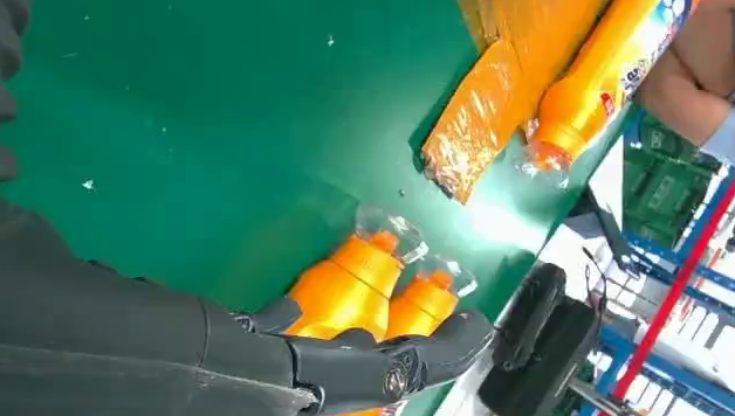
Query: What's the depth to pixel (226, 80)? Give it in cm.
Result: Estimated at 27.7cm.
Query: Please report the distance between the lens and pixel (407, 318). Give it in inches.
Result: 18.6in or so.
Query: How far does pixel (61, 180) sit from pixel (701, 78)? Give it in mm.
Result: The distance is about 836mm.
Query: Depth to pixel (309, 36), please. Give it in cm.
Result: 30.5cm from the camera.
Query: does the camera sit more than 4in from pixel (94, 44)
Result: yep
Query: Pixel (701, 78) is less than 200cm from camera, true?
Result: yep
